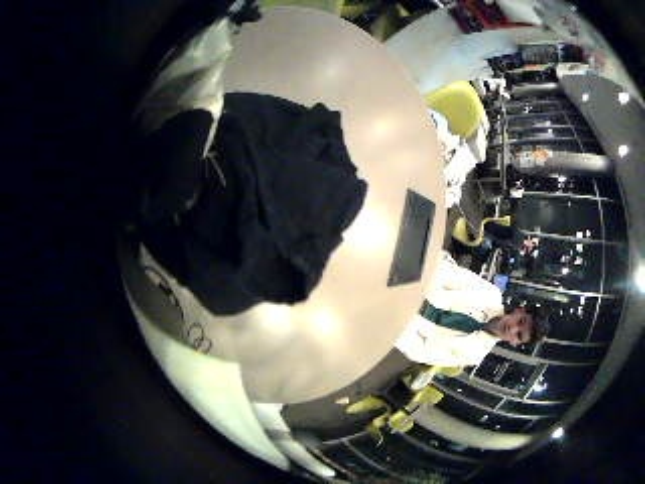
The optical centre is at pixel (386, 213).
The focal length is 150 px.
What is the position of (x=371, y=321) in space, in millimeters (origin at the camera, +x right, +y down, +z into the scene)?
(-35, 248, 299)

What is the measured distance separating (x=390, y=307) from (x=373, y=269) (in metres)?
0.131

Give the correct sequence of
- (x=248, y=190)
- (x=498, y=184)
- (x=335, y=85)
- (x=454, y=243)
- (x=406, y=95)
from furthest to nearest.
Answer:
(x=498, y=184) > (x=454, y=243) > (x=406, y=95) > (x=335, y=85) > (x=248, y=190)

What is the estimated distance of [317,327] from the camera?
0.214 metres

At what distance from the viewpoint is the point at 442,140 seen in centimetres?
58.5

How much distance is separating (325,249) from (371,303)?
0.588ft

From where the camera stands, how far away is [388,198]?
0.309m

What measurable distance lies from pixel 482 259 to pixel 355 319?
94.85 inches

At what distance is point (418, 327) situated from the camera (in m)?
0.626

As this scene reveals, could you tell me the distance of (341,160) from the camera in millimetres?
226

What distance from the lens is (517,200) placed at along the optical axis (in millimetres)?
3904

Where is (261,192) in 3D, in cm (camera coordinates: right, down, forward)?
(-14.2, -2.3, 13.9)

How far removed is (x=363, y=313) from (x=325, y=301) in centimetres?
10.2

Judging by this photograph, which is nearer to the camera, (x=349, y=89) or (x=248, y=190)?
(x=248, y=190)

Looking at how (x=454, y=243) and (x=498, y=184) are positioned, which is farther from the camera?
(x=498, y=184)

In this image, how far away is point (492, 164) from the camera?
2.934 m

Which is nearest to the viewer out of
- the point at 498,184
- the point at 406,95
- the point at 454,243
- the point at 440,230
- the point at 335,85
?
the point at 335,85

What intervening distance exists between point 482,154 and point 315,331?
3069 mm

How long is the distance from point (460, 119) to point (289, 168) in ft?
2.510

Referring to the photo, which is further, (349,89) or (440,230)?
(440,230)

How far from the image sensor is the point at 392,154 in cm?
30.7

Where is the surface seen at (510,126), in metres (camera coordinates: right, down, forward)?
(3.659, -2.572, 3.234)

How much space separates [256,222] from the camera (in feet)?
0.469
